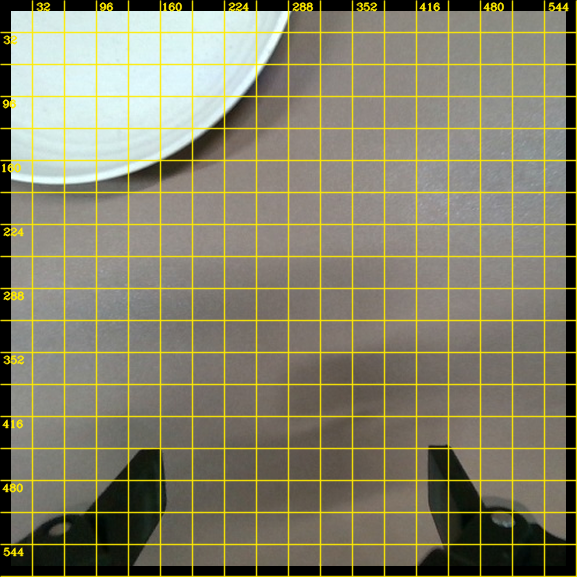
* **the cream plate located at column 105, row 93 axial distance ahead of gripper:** 1.7 inches.
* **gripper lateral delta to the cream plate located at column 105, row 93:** Left 3.3 inches.
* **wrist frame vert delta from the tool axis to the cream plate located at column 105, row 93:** Up 5.5 inches.
